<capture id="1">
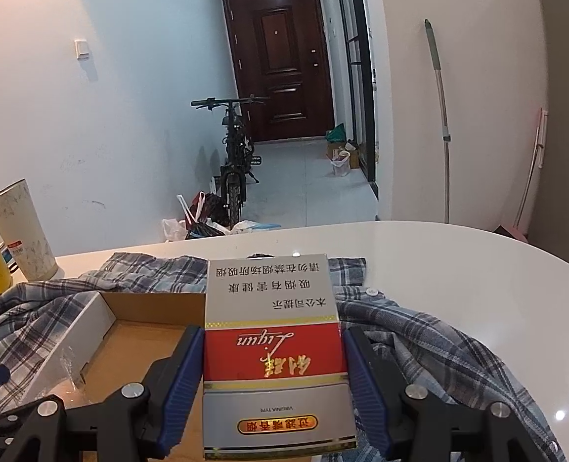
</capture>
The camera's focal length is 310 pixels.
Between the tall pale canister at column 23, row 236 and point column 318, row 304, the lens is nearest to point column 318, row 304.
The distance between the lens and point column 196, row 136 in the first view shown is 2243 millimetres.
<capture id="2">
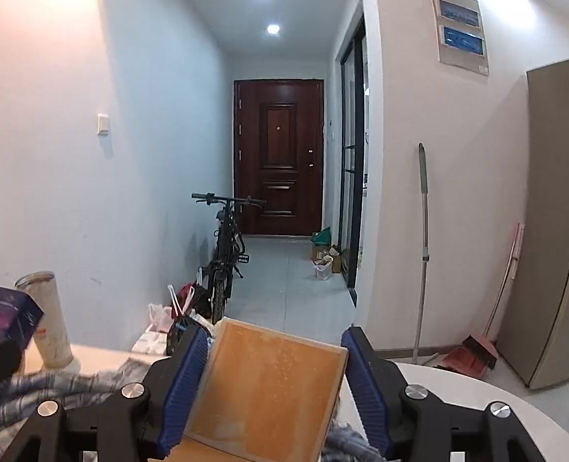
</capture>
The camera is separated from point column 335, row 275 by 2880 millimetres.
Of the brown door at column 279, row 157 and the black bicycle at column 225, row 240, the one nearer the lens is the black bicycle.
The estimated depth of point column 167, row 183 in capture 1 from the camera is 1732 millimetres.
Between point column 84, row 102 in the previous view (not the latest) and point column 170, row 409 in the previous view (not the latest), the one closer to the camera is point column 170, row 409 in the previous view (not the latest).
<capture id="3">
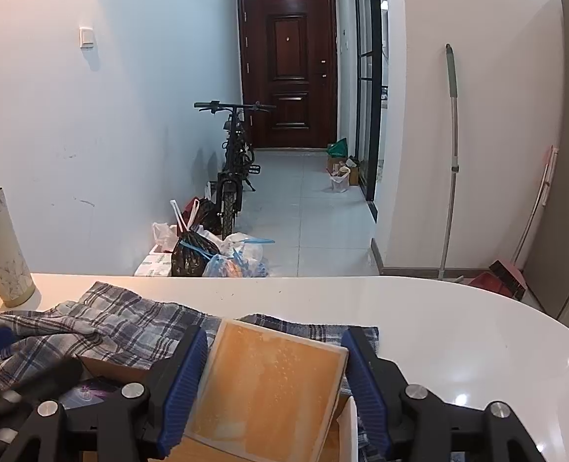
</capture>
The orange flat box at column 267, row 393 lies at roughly 93 millimetres from the camera.
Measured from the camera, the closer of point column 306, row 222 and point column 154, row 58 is point column 154, row 58.
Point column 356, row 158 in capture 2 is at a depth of 2386 millimetres.
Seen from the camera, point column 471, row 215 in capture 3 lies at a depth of 1286 millimetres.
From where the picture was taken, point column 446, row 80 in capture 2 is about 1233 millimetres away.
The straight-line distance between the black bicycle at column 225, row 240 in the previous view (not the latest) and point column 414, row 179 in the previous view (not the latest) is 1596 millimetres.
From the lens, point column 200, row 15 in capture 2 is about 2172 millimetres away.
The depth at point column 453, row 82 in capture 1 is 1094 millimetres.
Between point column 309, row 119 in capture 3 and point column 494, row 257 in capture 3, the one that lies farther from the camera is point column 309, row 119 in capture 3.
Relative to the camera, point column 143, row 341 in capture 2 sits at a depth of 1412 millimetres.
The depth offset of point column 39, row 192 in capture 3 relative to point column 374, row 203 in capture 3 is -1613 millimetres.
